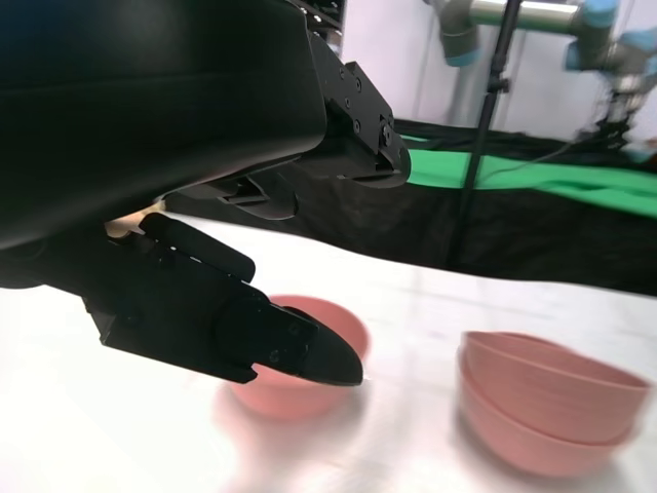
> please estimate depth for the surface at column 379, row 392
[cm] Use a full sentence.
The camera depth at the surface at column 379, row 392 is 33.9 centimeters.
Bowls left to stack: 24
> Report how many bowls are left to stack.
There are 24 bowls left to stack.
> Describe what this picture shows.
A black gripper reaches over a white surface with pink bowls on it, two of them stacked, with black and green material and robotic equipment in the background.
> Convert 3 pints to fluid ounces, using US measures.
Three US pints equal 48 US fluid ounces.
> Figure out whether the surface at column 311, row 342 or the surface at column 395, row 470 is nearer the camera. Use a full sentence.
Between the surface at column 311, row 342 and the surface at column 395, row 470, the nearer to the camera turns out to be the surface at column 311, row 342.
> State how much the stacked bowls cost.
Can't tell from the photo
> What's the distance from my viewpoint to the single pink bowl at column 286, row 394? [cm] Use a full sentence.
Relative to the camera, the single pink bowl at column 286, row 394 sits at a depth of 26.1 centimeters.
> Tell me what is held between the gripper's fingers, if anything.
Nothing appears to be held
